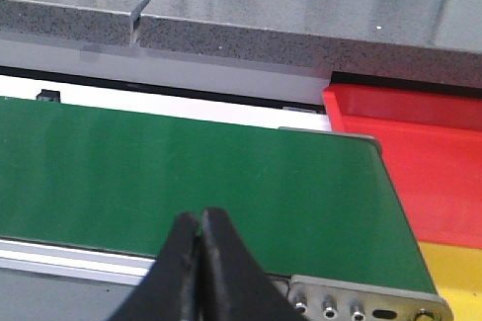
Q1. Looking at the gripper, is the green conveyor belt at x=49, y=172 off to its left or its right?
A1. Left.

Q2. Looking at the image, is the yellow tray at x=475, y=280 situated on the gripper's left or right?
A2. Right.

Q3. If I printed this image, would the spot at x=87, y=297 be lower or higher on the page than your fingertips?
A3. Lower.

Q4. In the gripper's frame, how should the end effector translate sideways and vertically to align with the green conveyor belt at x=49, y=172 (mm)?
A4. Left 96 mm, down 70 mm.

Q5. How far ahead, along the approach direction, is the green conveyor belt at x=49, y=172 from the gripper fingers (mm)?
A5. 179 mm.

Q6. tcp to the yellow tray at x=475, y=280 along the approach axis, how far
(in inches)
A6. 6.6 in.

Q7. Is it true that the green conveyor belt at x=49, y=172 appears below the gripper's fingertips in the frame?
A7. No.

